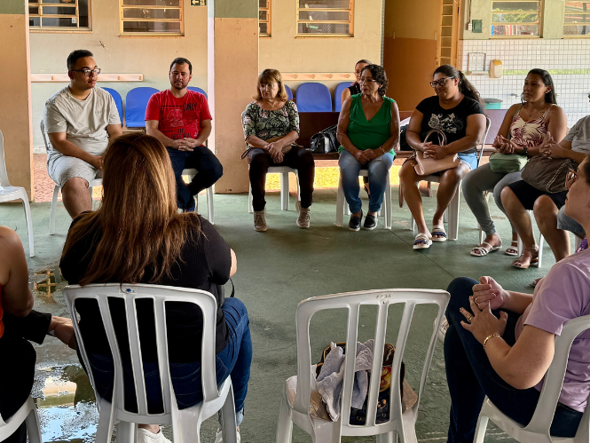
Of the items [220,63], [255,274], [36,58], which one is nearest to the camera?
[255,274]

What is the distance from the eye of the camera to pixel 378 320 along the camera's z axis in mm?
1900

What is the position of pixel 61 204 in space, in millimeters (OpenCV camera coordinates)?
(-1991, -144, 6910)

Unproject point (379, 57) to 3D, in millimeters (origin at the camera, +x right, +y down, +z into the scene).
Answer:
(1133, -2211, 10941)

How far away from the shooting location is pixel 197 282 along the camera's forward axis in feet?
7.08

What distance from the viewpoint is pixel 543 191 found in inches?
186

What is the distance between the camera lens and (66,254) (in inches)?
85.5

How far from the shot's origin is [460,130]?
18.1 ft

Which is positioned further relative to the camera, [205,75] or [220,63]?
[205,75]

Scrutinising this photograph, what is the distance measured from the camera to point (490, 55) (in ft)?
35.8

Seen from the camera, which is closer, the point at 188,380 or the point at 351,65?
the point at 188,380

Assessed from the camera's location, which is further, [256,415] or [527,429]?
[256,415]

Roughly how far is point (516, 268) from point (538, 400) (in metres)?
3.00

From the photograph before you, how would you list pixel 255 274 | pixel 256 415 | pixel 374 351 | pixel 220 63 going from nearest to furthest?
pixel 374 351
pixel 256 415
pixel 255 274
pixel 220 63

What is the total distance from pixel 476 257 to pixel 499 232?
0.87 m

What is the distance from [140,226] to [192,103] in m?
3.80

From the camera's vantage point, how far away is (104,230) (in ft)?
7.04

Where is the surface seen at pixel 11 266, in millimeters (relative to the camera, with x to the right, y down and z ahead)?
(-762, 121, 2172)

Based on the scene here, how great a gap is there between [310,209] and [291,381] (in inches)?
177

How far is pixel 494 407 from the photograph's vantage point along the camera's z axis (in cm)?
215

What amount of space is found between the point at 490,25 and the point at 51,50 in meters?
5.69

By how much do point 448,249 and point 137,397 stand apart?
361cm

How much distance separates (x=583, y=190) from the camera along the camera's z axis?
2.12 metres
